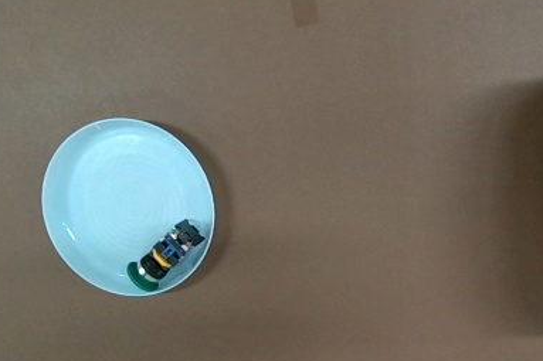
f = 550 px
<question>What's the actual width across the light blue plate at [124, 180] in inches?</question>
<answer>7.3 inches</answer>
<question>Distance of the light blue plate at [124, 180] from the lens in inches?</question>
<answer>22.5 inches</answer>
